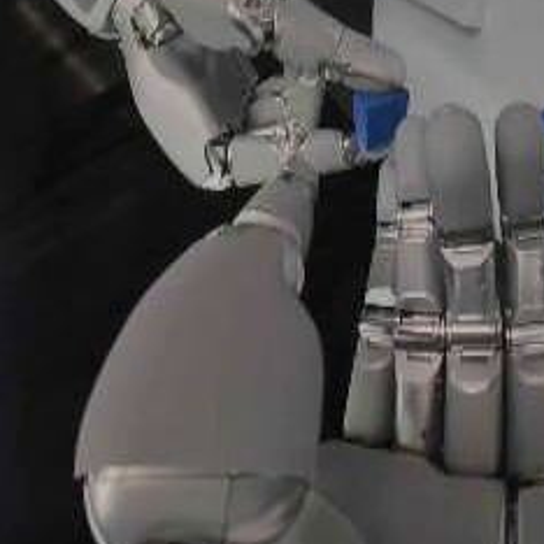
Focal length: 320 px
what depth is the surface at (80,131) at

140.4 cm.

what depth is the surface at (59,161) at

137.4 cm.

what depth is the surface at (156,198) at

103.0 cm.

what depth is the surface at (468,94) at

17.0 cm.

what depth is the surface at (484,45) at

14.0 cm.

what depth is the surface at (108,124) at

144.6 cm.

